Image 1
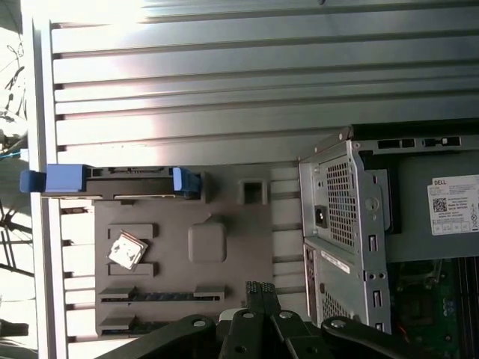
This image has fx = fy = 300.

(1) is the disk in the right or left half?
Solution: Left.
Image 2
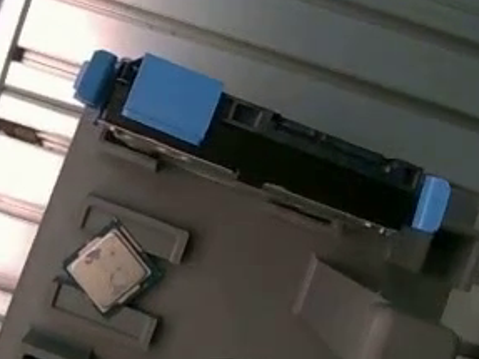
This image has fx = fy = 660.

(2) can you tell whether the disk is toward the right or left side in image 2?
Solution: Right.
